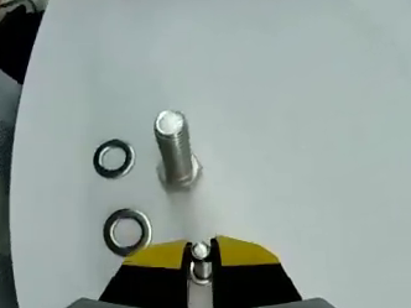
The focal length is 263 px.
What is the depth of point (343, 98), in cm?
24.1
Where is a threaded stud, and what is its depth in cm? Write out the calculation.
Location: (174, 150)
Edges: (160, 152), (191, 147)
Size in the image = sqrt((191 - 160)**2 + (152 - 147)**2) = 31 px
Real size ~ 1.9 cm
Depth = focal length * real size / size in the image = 263 * 1.9 / 31 = 16.1 cm
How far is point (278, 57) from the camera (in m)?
0.28
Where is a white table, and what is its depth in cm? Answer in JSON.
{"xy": [372, 76], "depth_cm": 26.1}
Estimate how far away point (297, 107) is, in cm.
23.5
